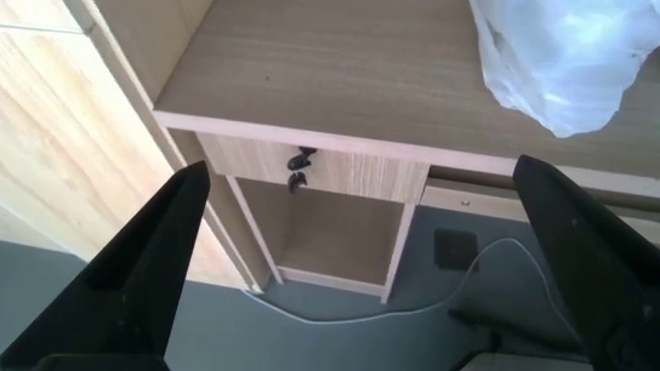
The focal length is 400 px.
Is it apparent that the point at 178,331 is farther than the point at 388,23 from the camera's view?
Yes

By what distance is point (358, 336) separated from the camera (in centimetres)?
94.9

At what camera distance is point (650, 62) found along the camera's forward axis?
455mm

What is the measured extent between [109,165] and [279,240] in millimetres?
444

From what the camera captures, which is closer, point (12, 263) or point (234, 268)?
point (234, 268)

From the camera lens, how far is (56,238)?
849mm

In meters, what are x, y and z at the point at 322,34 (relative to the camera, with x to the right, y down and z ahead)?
(-0.010, -0.184, 0.483)

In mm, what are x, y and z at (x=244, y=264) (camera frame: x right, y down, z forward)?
(-182, 169, 836)

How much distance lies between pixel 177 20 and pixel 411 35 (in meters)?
0.276

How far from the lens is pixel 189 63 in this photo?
0.463 m

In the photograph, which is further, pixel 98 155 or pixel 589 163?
pixel 98 155

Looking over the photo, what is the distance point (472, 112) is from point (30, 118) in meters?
0.501

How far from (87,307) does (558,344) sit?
3.567 ft

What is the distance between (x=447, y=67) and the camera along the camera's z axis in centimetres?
45.4

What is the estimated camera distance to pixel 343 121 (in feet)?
1.361

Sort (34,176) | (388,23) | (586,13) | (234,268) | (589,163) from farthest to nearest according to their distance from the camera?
(234,268) → (34,176) → (388,23) → (589,163) → (586,13)

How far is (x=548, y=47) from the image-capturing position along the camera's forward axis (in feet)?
1.093

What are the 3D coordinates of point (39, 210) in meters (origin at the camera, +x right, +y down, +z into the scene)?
(-0.540, 0.046, 0.717)

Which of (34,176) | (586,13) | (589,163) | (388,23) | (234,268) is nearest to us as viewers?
(586,13)

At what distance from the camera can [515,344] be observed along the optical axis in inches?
36.54

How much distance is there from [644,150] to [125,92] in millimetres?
517

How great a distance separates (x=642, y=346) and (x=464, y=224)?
1066 millimetres

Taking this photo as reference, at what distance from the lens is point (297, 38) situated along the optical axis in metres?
0.480
